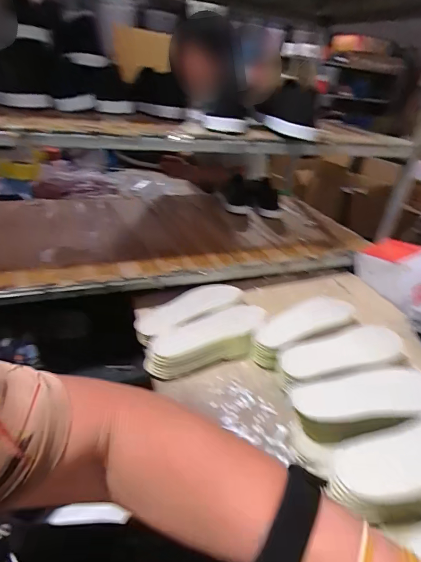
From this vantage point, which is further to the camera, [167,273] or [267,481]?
[167,273]

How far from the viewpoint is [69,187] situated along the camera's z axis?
3.671 ft

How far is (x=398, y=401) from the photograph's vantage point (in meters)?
0.491

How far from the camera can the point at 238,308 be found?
0.734m

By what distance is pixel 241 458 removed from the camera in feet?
0.695

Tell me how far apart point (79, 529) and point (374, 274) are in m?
0.809

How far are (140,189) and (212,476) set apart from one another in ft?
3.705

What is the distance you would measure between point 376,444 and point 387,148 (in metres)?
0.644

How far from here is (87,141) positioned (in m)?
0.560

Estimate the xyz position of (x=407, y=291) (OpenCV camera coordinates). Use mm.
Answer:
(462, 23, 809)

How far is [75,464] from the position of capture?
211 mm

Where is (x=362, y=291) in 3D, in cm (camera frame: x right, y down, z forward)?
(40.4, 2.6, 91.8)

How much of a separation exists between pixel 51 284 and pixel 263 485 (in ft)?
1.960

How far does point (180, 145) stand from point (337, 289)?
0.569 m

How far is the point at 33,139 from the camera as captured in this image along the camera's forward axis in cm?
52.6

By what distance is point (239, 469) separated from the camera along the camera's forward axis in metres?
0.208

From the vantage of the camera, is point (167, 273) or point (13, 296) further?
point (167, 273)

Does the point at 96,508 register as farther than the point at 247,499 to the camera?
Yes

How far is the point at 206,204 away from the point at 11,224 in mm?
580

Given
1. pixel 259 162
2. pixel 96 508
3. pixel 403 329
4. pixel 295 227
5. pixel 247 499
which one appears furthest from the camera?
pixel 259 162

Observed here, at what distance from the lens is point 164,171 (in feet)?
5.328

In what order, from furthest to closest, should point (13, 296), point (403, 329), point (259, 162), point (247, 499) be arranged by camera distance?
point (259, 162) > point (403, 329) > point (13, 296) > point (247, 499)

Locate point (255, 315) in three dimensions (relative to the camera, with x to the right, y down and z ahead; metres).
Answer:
(0.091, 0.069, 0.709)
